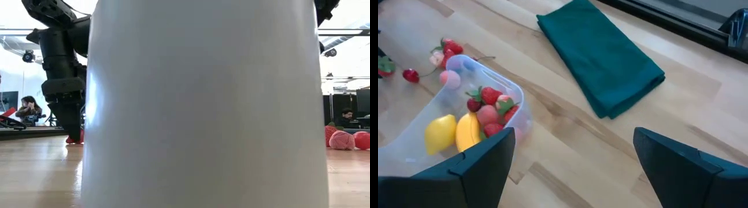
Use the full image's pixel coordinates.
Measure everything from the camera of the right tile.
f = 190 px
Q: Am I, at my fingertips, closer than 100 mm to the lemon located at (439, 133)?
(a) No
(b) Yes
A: (a)
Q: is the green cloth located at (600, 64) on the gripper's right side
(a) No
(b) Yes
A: (b)
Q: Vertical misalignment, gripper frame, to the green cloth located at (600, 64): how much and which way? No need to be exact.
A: Up by 6 mm
